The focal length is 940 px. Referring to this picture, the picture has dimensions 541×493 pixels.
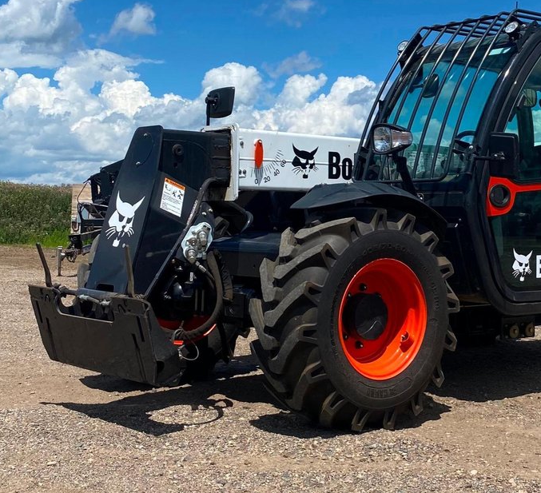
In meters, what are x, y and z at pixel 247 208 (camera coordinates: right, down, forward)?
(-0.19, -0.31, 7.72)

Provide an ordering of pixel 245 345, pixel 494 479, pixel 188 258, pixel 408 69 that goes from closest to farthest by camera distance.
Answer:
1. pixel 494 479
2. pixel 188 258
3. pixel 408 69
4. pixel 245 345

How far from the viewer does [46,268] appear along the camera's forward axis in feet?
21.3

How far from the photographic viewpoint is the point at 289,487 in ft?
15.4

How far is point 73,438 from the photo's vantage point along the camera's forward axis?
18.2 feet

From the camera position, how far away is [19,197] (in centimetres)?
3846

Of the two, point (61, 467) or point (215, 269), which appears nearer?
point (61, 467)

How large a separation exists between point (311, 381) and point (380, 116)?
2879mm

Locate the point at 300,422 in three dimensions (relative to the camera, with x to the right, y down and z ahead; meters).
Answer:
(0.19, 1.10, 5.95)

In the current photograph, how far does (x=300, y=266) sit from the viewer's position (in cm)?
542

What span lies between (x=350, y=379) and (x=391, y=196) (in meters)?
1.19

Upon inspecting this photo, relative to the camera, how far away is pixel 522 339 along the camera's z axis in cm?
1001

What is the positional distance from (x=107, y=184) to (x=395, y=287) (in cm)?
1018

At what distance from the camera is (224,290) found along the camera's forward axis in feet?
20.8

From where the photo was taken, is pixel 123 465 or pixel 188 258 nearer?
pixel 123 465

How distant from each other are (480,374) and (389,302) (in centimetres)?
212

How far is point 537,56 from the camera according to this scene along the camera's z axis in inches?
262

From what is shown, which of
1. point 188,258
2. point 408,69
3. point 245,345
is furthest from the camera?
point 245,345

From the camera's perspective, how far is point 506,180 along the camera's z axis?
257 inches

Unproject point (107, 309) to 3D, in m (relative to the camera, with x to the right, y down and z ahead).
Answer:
(-0.97, 0.37, 5.71)

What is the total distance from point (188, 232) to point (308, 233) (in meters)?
1.00

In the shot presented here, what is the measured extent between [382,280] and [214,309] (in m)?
1.14

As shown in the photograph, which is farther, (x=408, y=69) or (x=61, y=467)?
(x=408, y=69)
